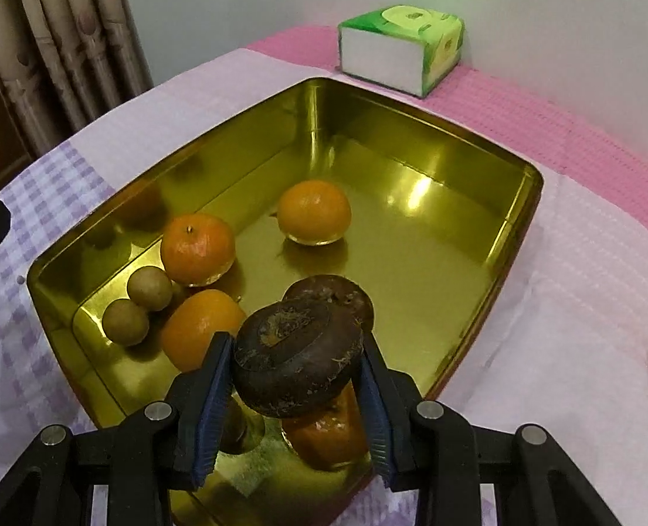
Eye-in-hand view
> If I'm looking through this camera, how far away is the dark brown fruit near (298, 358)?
9.7 cm.
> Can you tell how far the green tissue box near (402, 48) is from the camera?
28.5 cm.
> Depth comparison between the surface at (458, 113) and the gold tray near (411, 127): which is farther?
The surface at (458, 113).
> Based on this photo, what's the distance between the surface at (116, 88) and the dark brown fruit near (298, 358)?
110.8 cm.
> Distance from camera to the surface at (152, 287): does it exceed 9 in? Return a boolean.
False
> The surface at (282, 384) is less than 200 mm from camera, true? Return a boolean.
True
